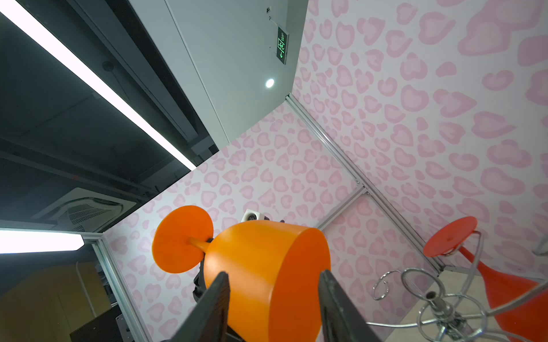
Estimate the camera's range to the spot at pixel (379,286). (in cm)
76.6 centimetres
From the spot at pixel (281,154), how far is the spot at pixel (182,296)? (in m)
0.685 metres
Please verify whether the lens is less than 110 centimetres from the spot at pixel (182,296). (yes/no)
yes
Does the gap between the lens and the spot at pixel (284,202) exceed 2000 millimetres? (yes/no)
no
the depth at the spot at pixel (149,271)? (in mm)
766 millimetres
